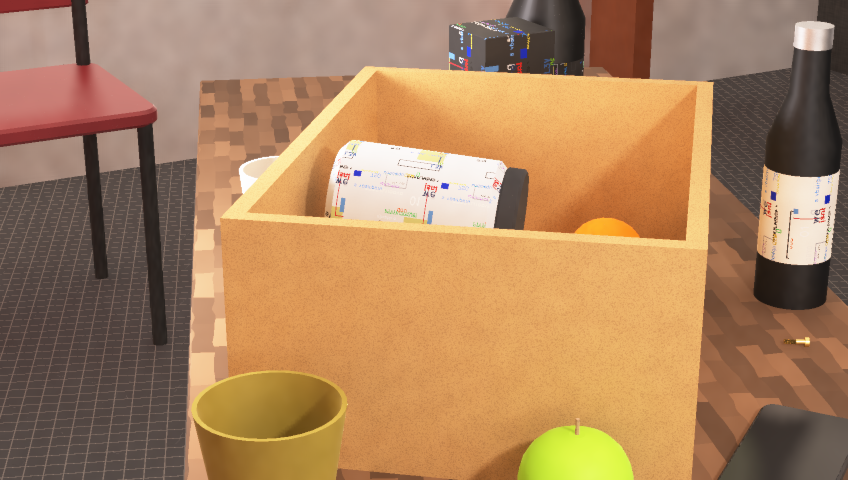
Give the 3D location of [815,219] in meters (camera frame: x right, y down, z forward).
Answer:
(0.315, -0.017, 1.178)

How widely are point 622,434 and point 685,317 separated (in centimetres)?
8.9

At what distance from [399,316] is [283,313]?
7.5 cm

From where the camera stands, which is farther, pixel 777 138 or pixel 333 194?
pixel 777 138

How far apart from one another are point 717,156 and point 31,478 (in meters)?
2.191

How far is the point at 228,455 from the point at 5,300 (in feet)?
7.459

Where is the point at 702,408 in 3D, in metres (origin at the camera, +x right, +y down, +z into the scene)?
(0.198, 0.120, 1.040)

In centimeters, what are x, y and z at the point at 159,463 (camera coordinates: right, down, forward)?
(-42.5, 35.9, 234.8)

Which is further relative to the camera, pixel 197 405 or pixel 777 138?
pixel 777 138

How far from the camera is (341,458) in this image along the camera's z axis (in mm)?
959

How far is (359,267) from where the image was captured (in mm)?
908

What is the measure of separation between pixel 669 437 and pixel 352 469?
20.8cm

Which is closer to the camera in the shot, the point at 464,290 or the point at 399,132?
the point at 464,290

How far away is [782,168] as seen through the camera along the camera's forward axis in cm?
117.1

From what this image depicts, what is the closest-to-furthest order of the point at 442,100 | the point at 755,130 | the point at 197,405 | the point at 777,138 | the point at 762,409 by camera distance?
the point at 197,405 < the point at 762,409 < the point at 777,138 < the point at 442,100 < the point at 755,130

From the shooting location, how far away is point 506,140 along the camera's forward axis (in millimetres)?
1267

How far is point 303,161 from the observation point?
1.051 meters

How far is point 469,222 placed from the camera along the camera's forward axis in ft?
3.321

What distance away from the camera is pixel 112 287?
3040 millimetres

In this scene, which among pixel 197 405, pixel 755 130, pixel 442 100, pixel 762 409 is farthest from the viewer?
pixel 755 130

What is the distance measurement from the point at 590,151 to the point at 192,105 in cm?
269.0

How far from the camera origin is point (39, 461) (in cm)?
235.5

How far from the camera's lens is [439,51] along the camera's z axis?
13.556ft
